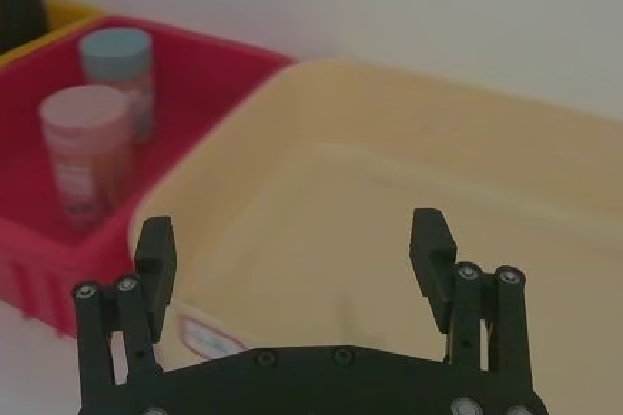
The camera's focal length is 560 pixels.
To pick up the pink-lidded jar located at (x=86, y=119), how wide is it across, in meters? Around 0.045 meters.
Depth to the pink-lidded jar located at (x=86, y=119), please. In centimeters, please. Around 31.2 centimeters.
